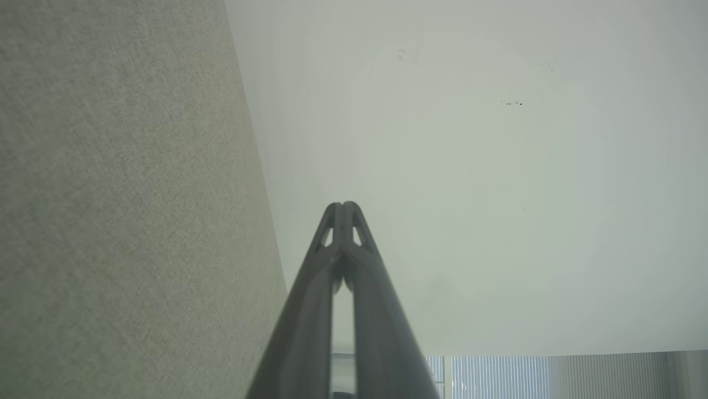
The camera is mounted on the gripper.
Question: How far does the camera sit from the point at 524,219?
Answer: 71.6 cm

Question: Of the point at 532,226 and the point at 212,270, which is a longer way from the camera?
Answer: The point at 532,226

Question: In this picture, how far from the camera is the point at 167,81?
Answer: 18.5 cm

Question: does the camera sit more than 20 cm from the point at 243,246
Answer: Yes

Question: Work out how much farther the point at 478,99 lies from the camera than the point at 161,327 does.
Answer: 37.4 cm

